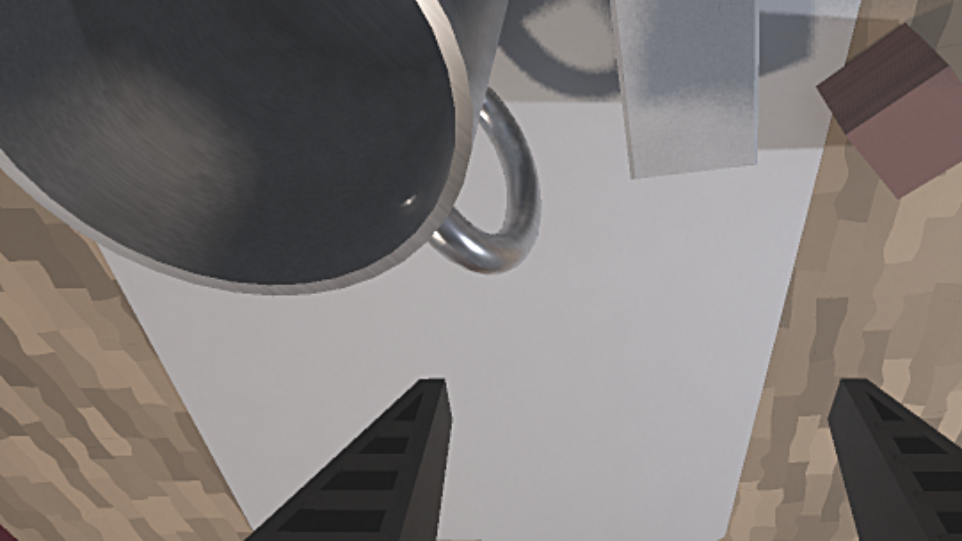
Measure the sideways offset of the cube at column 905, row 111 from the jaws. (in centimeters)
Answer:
Right by 8.4 centimeters.
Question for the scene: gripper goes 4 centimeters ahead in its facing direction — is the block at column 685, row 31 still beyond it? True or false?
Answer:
True.
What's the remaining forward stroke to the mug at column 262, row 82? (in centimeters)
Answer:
~9.9 centimeters.
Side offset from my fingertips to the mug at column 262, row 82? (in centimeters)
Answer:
Left by 10.1 centimeters.
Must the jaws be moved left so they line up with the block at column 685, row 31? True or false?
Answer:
False.
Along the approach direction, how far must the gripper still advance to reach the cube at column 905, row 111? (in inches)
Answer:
~4.0 inches.
